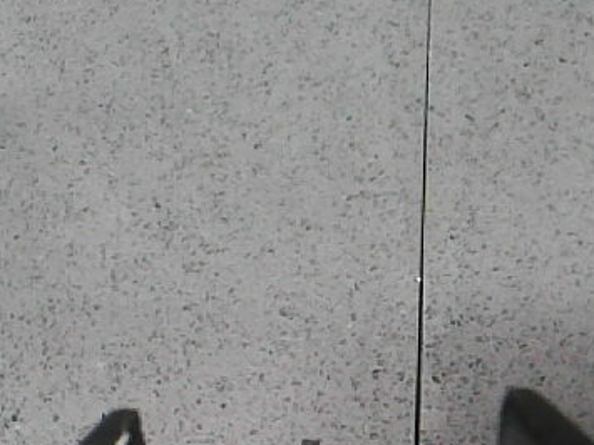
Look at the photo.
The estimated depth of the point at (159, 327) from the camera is 35 centimetres.
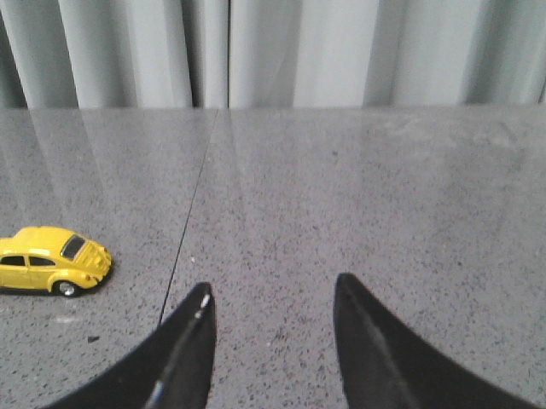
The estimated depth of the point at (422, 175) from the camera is 49 centimetres.
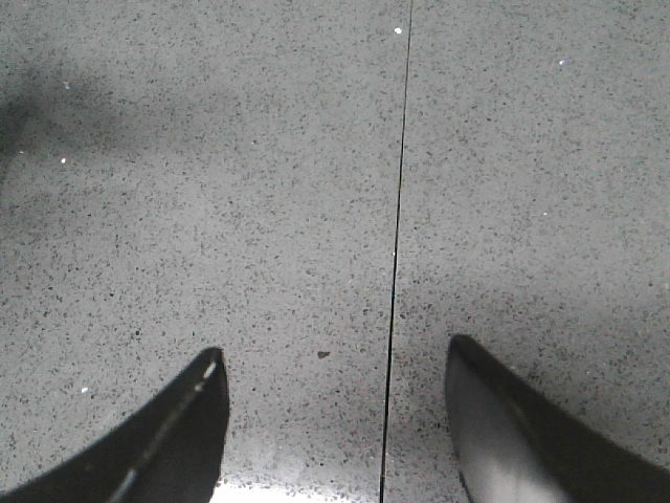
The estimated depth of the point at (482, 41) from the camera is 39 centimetres.
